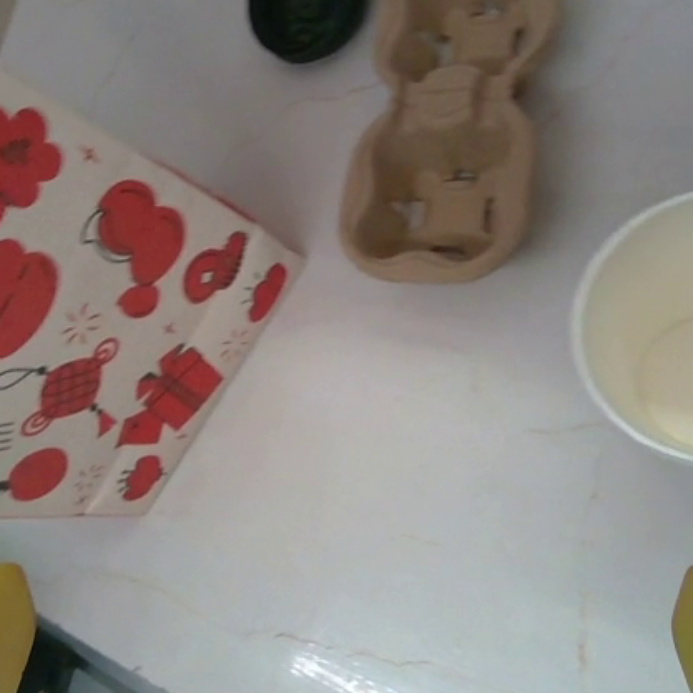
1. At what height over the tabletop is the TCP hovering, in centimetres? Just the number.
25.9
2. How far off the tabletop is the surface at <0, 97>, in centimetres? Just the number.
21.9
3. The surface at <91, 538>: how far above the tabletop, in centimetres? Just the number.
0.0
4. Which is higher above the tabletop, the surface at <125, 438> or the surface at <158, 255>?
surface at <158, 255>
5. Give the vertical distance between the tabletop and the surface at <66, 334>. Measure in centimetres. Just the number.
14.2
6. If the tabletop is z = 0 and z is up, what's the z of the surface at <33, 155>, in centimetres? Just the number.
19.8
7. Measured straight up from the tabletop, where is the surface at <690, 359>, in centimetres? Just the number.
2.3
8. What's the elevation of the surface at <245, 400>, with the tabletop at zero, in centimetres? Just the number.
0.0
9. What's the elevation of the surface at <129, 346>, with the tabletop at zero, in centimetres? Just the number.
10.0
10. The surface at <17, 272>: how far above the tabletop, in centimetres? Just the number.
18.1
